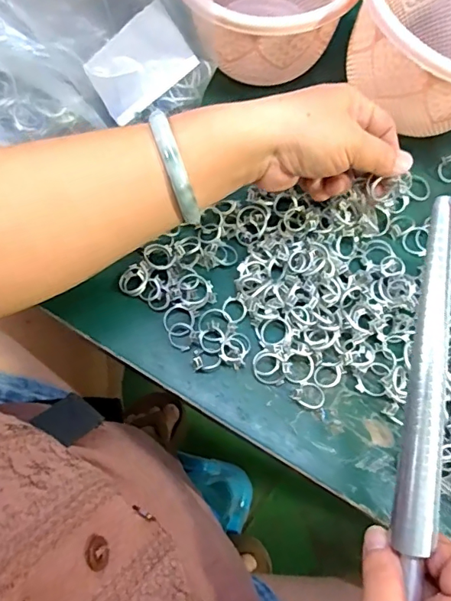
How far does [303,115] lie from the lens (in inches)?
11.20

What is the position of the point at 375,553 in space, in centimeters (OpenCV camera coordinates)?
(8.0, 13.6, 25.1)

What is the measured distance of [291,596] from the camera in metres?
0.44

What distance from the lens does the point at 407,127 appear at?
0.38m

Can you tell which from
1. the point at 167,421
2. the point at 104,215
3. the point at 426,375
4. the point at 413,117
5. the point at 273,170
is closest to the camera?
the point at 426,375

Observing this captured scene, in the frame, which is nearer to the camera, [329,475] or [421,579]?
[421,579]

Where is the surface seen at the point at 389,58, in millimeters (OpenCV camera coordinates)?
(116, -171, 348)

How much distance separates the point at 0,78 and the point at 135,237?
0.554 ft

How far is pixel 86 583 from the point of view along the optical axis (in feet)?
0.59

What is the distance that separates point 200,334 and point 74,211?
124mm

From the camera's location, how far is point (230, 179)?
0.30 meters

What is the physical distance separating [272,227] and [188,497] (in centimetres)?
20.8

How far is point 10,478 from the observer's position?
0.591 feet

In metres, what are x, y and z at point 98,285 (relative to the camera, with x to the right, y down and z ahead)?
(-0.095, -0.011, 0.360)

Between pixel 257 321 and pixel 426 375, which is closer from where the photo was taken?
pixel 426 375

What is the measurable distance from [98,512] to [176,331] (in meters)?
0.16

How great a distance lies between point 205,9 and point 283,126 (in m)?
0.13

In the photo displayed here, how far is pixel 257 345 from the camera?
341 mm

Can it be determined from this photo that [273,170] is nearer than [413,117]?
Yes

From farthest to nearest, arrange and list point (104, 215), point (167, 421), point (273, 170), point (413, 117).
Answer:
point (167, 421) → point (413, 117) → point (273, 170) → point (104, 215)

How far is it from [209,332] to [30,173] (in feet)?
0.50

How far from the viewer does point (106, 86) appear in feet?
1.18

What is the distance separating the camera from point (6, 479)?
0.18 metres
